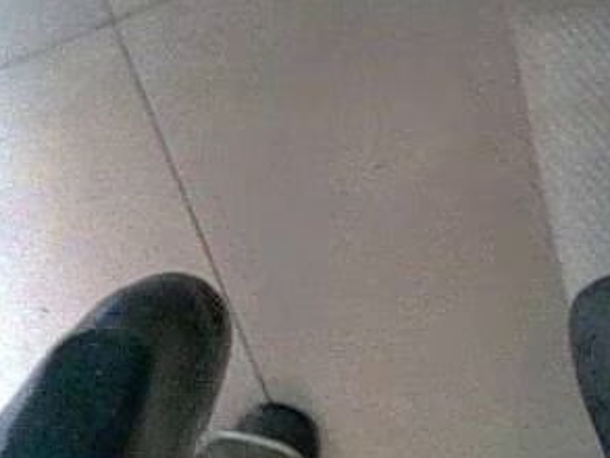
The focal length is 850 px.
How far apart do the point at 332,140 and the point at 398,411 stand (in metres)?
0.22

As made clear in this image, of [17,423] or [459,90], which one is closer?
[17,423]

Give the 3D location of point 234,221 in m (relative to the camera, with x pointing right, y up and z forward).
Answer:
(-0.057, 0.006, 0.681)

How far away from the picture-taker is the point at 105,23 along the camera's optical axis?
0.70 metres

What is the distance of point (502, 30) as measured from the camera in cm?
69.5

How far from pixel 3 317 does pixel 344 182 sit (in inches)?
11.44

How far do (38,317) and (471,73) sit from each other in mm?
400

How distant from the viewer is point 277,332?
2.200 feet

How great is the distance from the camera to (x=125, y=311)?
0.276ft

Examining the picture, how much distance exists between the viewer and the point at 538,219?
67.4 cm

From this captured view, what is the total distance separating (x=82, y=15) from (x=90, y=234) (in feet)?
0.60

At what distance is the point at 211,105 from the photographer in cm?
69.3

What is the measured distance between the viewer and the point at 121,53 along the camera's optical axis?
700 mm

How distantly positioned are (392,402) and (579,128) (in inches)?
10.55

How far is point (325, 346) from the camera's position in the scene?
66.9 centimetres

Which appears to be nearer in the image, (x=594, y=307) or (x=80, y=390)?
(x=80, y=390)

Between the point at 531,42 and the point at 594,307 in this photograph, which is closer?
the point at 594,307

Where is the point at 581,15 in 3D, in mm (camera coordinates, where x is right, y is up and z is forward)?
(230, 178, 691)

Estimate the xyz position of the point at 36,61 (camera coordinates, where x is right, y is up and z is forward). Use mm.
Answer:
(-222, 139, 701)

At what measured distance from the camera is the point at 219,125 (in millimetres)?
691

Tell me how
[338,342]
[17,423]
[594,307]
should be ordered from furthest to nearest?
[338,342], [594,307], [17,423]

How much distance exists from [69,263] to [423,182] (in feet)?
0.95

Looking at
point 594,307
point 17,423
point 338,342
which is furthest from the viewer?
point 338,342
